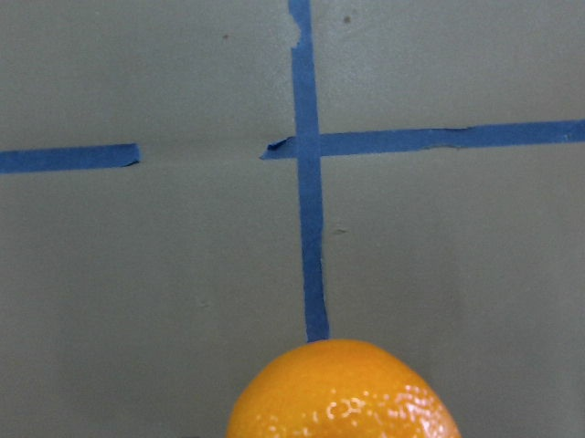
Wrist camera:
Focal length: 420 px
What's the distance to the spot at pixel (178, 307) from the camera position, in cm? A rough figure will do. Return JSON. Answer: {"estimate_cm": 17}
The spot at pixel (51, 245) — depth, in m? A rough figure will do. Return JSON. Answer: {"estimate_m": 0.18}
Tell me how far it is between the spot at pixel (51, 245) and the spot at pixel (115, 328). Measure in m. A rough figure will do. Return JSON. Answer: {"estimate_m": 0.04}
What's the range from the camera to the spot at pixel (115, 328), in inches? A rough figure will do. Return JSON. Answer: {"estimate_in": 7}
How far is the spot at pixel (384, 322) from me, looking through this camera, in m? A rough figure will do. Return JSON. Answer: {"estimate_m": 0.17}
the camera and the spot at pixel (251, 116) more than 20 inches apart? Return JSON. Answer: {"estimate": false}
